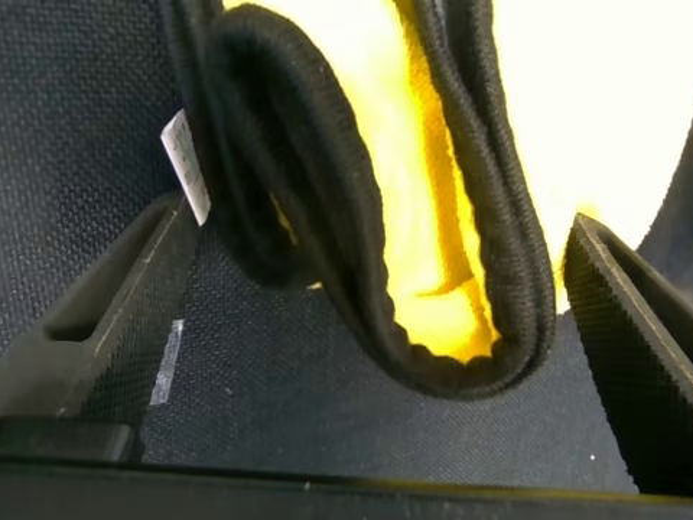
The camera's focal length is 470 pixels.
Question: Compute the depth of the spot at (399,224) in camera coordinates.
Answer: About 4in

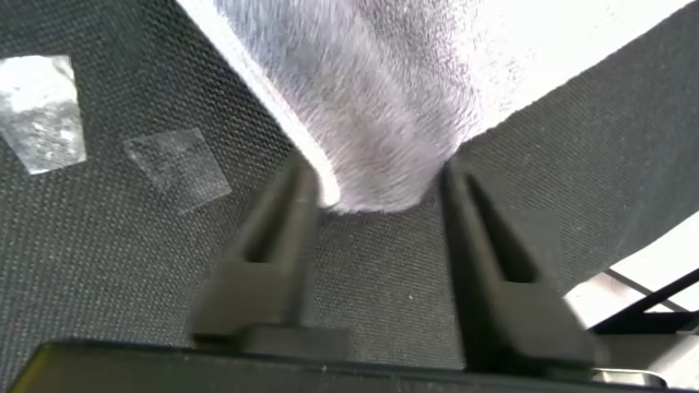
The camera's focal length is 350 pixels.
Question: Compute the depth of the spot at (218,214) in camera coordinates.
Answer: About 4in

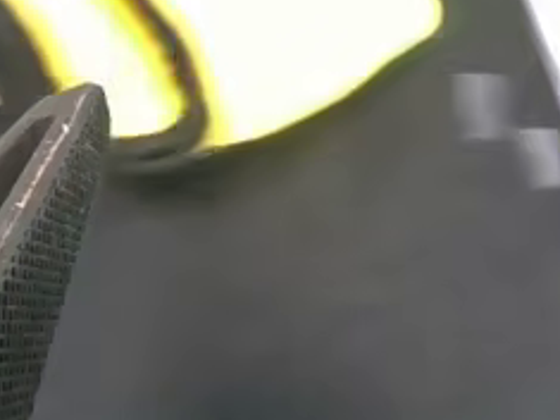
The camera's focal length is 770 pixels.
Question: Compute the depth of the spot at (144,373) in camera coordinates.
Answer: About 10in

